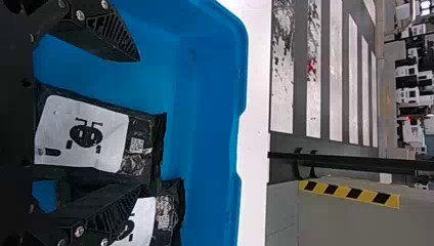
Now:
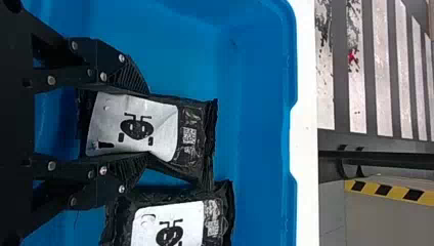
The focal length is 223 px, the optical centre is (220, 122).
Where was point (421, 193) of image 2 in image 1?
[360, 191]
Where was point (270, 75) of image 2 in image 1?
[223, 85]
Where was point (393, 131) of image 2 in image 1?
[342, 137]
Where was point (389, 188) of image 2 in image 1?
[335, 187]
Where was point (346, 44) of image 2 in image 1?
[306, 55]
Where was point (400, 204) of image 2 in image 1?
[345, 202]
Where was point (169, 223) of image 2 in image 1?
hidden
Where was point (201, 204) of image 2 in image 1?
[153, 200]
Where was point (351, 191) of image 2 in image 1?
[304, 190]
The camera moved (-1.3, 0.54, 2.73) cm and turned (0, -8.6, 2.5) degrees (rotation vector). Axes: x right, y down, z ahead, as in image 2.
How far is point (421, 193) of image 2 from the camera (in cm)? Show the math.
Match in image 1: (360, 191)
Lens distortion: small
With the camera's turn undone = (360, 191) rotated by (0, 8.6, -2.5) degrees = (415, 191)
Shift in x = 415 − 421 = -6 px, too small to triangulate
Estimated depth ≈ 163.1 cm
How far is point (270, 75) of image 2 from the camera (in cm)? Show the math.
Match in image 1: (223, 85)
Lens distortion: small
With the camera's turn undone = (223, 85) rotated by (0, 8.6, -2.5) degrees = (255, 84)
Shift in x = 255 − 270 = -15 px
Pixels from centre = 255 − 220 = 35 px
Depth = (focal length × move right − pixels from centre × move ahead) ÷ shift = (223 × (-1.3) − 35 × 2.73) ÷ (-15) = (-289.9 − 95.55) ÷ (-15) = -385.45 ÷ (-15) = 25.7 cm
